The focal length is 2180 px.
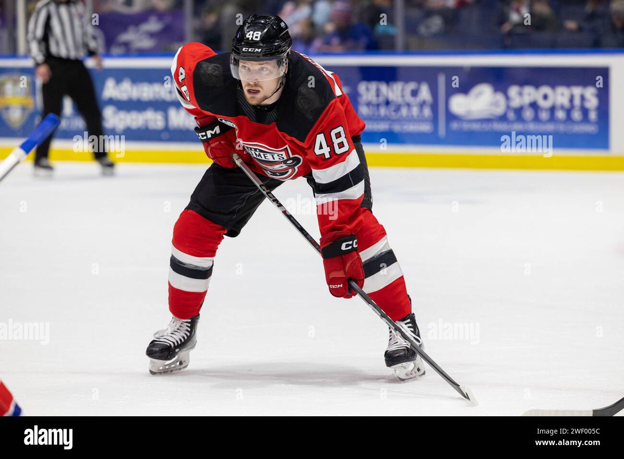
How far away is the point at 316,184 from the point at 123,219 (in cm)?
709

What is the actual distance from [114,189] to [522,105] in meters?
3.25

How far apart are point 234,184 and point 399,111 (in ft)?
36.1

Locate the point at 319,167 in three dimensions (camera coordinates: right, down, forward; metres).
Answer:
(0.02, -0.18, 6.17)

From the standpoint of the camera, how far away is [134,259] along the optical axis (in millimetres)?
10820

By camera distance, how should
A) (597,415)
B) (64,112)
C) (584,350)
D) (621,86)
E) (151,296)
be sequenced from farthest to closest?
(64,112)
(621,86)
(151,296)
(584,350)
(597,415)

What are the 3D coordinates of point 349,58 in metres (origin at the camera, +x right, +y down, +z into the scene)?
(0.31, -1.42, 18.08)

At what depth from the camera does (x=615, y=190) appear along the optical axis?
14687 mm

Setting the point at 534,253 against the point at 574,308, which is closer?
the point at 574,308

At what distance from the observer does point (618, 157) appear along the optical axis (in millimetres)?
16391

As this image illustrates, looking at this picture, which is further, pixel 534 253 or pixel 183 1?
pixel 183 1

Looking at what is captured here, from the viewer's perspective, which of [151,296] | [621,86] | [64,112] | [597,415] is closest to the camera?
[597,415]

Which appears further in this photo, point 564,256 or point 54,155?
point 54,155

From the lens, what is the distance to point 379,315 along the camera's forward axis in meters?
6.54

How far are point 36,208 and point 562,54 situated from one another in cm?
455

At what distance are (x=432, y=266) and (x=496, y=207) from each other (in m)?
3.46

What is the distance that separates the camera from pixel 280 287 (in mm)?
9508

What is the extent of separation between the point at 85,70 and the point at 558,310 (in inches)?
389

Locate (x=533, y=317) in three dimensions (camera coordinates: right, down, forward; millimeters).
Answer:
(837, 332, 8242)

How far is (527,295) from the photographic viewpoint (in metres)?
9.03

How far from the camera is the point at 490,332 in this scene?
25.6 ft

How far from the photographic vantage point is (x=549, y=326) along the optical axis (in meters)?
7.93

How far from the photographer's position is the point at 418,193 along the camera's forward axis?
14.9m
